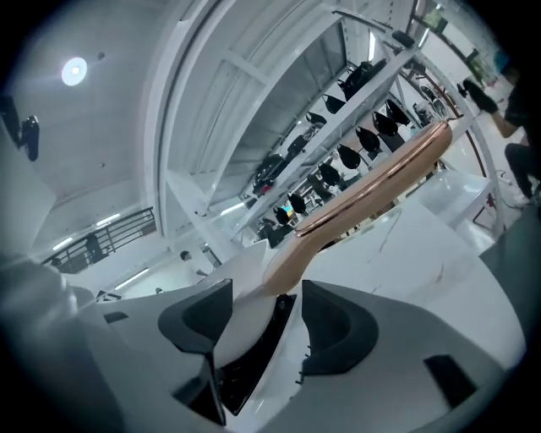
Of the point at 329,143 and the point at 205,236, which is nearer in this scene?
the point at 329,143

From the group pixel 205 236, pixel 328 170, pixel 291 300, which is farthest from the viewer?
pixel 205 236

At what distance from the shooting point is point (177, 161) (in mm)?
1415

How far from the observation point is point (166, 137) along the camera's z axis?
1156 mm

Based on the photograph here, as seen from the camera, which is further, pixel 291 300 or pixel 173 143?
pixel 173 143

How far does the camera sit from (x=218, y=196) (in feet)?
4.368

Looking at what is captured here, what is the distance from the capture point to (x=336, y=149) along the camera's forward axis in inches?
39.53

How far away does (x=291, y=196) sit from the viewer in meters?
1.417

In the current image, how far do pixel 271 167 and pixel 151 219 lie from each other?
415.1cm

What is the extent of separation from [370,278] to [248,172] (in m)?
1.434

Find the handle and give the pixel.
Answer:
(373, 182)

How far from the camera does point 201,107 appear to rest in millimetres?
1189

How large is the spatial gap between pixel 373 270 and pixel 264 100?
0.943m

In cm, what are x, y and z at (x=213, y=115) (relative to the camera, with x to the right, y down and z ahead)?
(-79.0, -145.2, 146.0)

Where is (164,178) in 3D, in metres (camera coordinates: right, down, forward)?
(-1.510, -0.565, 1.509)

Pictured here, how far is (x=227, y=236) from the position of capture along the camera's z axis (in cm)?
138.2

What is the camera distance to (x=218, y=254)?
136.4cm

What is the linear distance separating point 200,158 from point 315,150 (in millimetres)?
2147
